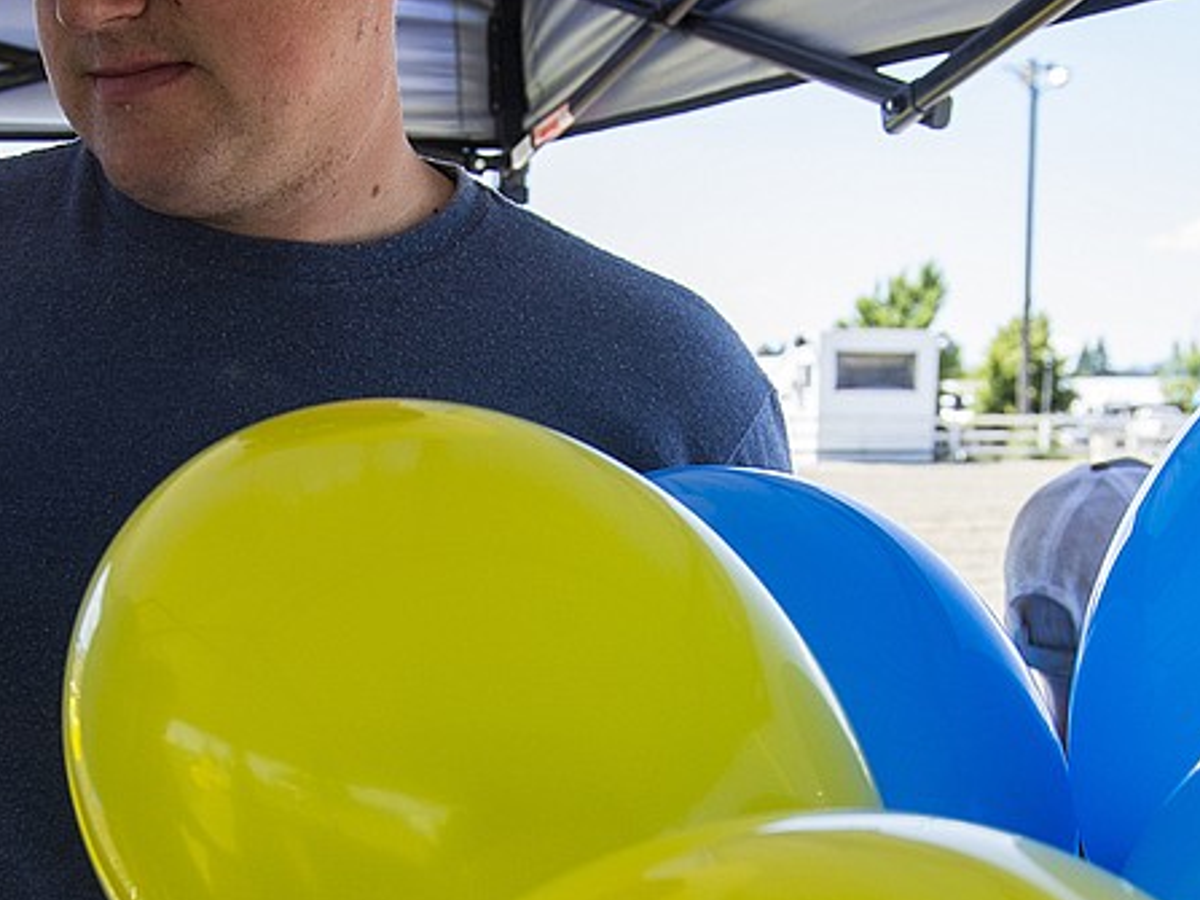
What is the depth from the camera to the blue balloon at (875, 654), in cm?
89.6
